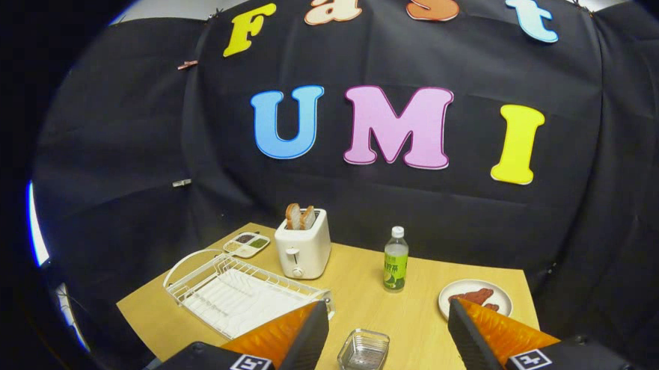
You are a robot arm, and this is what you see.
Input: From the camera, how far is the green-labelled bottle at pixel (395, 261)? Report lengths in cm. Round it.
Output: Somewhere near 55 centimetres.
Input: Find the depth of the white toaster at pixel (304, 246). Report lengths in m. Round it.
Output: Approximately 0.64 metres.
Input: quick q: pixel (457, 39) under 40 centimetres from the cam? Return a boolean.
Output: false
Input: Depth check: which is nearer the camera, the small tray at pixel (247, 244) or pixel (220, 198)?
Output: The small tray at pixel (247, 244) is closer to the camera.
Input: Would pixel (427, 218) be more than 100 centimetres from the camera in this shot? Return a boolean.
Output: false
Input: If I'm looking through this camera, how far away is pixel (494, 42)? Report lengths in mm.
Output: 527 millimetres, roughly.
